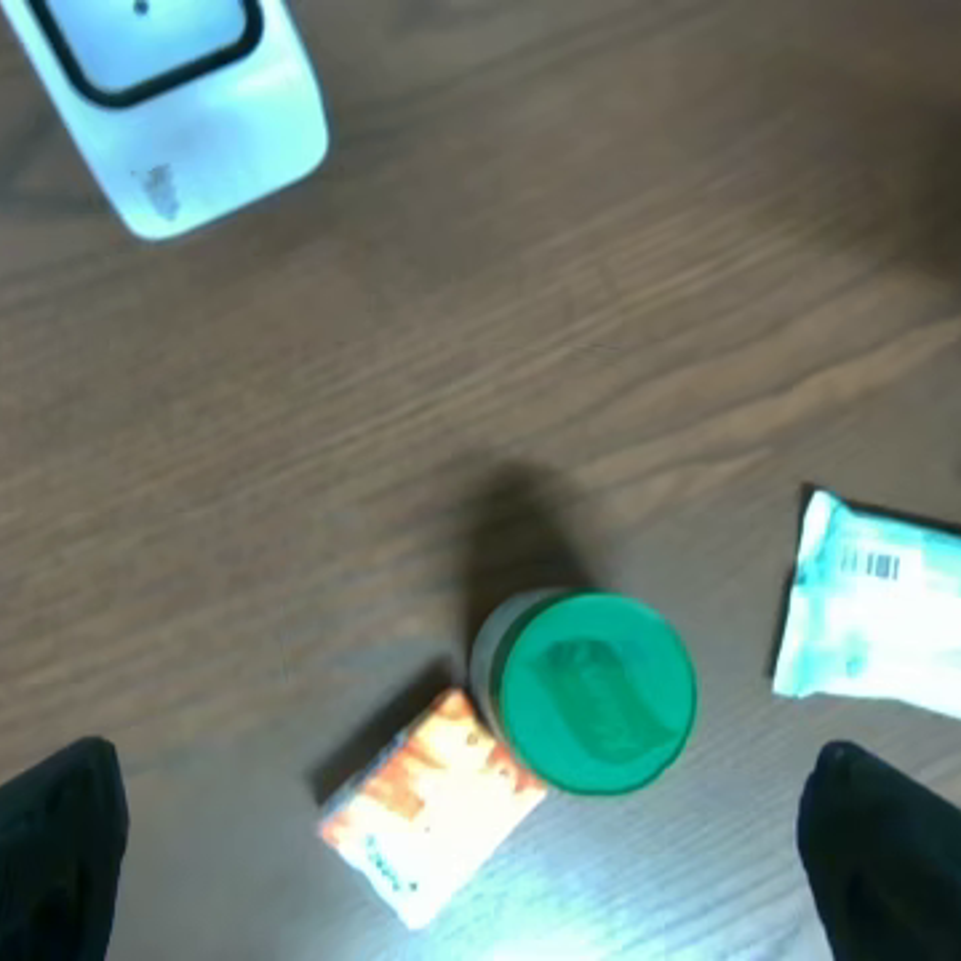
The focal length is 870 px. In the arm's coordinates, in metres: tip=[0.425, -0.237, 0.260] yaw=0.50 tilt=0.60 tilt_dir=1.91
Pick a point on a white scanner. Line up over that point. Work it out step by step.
White scanner: at (164, 94)
Spot straight below the gripper: (382, 653)
Offset right in the picture: about -0.084 m
Offset up in the picture: about 0.197 m
Picture right, in the arm's axes = (cos(yaw), sin(yaw)) = (cos(0.50), sin(0.50)) = (0.878, 0.479)
Picture up, in the arm's axes = (-sin(yaw), cos(yaw)) = (-0.479, 0.878)
Move = offset right * picture right + offset up * picture up = -0.084 * (0.878, 0.479) + 0.197 * (-0.479, 0.878) = (-0.168, 0.133) m
New position = tip + move = (0.425, -0.237) + (-0.168, 0.133) = (0.257, -0.104) m
Distance to move = sqrt((-0.168)^2 + 0.133^2) = 0.214 m
Lined up before the move (within 0.02 m)? 0.214 >= 0.02, so no
